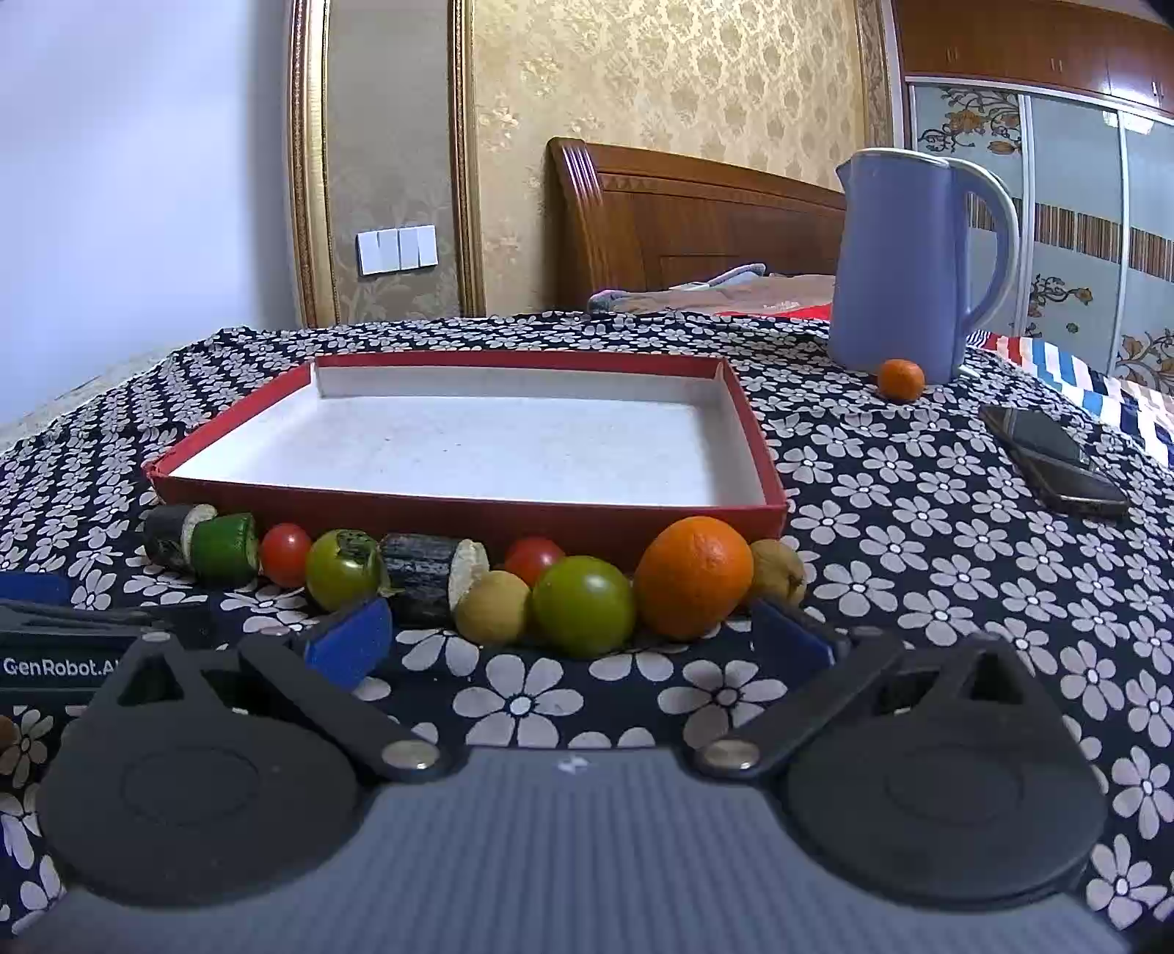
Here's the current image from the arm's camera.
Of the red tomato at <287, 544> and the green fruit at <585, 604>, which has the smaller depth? The green fruit
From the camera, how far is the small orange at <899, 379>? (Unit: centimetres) 39.4 centimetres
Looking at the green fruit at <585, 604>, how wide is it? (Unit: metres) 0.032 metres
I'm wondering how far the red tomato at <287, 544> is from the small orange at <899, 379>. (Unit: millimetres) 448 millimetres
